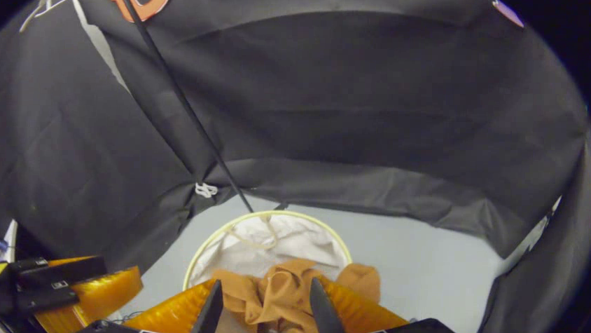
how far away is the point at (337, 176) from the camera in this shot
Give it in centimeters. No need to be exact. approximately 77 centimeters
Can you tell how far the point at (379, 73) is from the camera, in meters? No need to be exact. approximately 0.46 meters
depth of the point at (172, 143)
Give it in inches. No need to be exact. approximately 26 inches
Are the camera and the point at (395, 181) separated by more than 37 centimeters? yep
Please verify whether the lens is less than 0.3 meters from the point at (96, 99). nope
